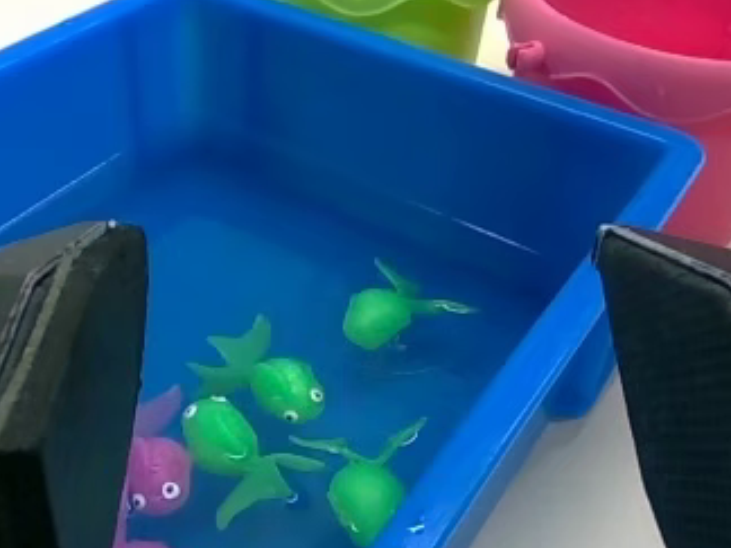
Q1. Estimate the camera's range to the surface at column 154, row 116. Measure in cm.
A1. 31.6 cm

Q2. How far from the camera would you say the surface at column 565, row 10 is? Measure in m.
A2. 0.331 m

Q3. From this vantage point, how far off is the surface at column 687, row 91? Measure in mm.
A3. 262 mm

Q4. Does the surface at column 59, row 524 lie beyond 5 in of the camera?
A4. no

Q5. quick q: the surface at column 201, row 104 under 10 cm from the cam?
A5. no

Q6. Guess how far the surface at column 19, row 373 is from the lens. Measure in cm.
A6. 6.0 cm

